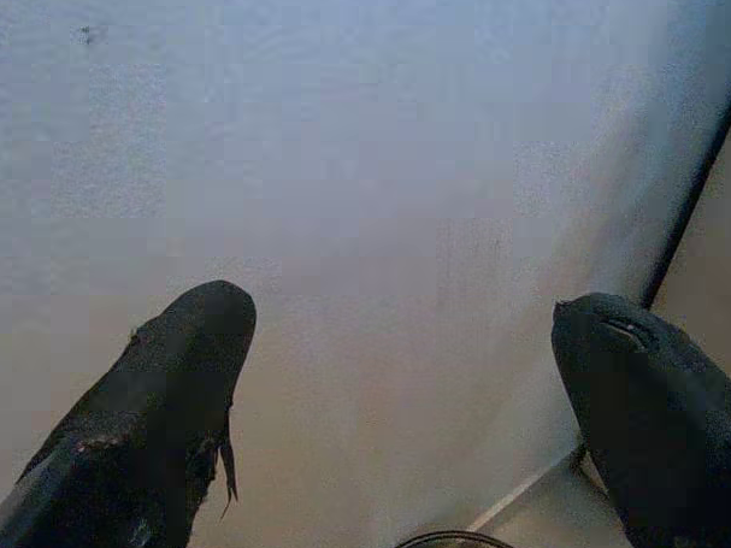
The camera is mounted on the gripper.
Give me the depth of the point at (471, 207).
290 mm

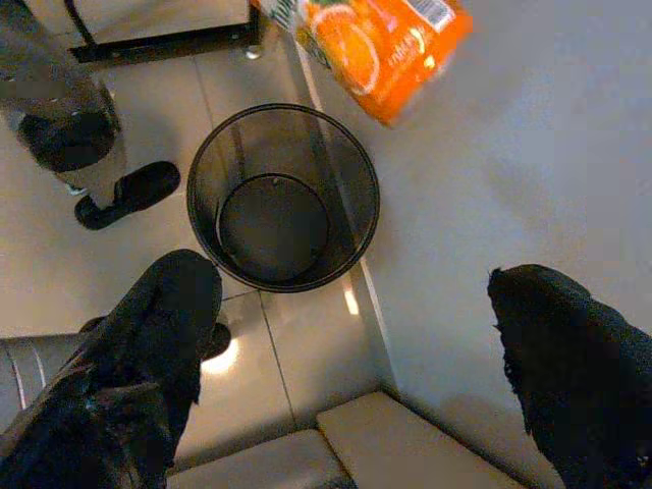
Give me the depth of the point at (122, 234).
697 mm

